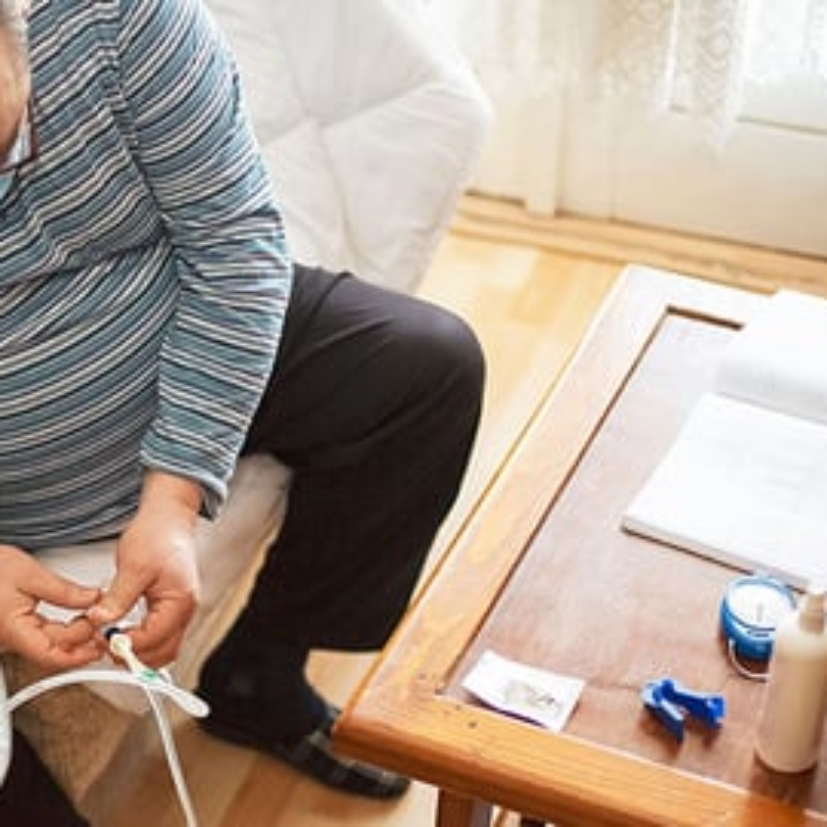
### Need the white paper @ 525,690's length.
roughly 0.3 ft

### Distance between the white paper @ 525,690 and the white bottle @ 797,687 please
roughly 0.9 ft

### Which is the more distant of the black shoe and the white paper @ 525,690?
the black shoe

